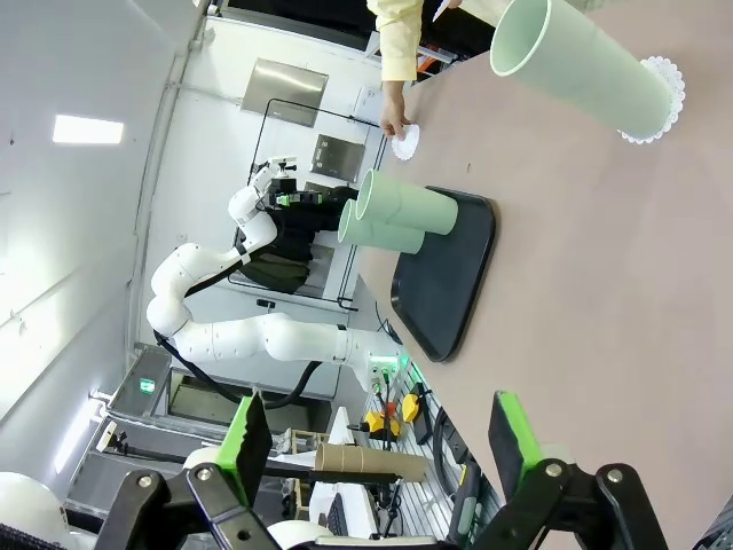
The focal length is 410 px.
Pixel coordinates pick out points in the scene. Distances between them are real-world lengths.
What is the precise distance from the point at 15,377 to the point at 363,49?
4384 mm

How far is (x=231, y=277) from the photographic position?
14.340ft

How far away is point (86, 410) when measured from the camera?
317.1cm

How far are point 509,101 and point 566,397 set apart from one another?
0.446 metres

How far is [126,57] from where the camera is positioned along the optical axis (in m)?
2.606

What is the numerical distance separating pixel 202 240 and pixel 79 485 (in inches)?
112.20

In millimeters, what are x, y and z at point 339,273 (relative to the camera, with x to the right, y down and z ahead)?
(-332, -128, 4650)

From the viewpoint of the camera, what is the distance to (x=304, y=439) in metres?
3.850

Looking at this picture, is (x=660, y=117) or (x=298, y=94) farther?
(x=298, y=94)

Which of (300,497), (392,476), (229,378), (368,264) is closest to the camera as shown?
(392,476)

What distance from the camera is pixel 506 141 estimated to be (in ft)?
1.862

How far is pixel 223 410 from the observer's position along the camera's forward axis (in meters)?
4.514

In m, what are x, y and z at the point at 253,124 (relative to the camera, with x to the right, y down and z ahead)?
(-1.221, -1.695, 4.054)

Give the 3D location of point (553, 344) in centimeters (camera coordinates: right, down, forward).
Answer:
(19.4, 6.3, 40.4)

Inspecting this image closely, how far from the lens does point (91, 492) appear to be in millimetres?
2689

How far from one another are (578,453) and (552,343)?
0.122 meters

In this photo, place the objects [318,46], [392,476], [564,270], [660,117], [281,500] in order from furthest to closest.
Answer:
[318,46] → [281,500] → [392,476] → [564,270] → [660,117]

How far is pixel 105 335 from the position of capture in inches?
138.49

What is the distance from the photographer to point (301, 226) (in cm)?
424.3

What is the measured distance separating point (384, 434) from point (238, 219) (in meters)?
0.747

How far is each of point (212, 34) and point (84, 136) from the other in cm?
210.3

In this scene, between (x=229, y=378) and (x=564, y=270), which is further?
(x=229, y=378)

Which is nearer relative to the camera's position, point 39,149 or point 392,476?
point 392,476
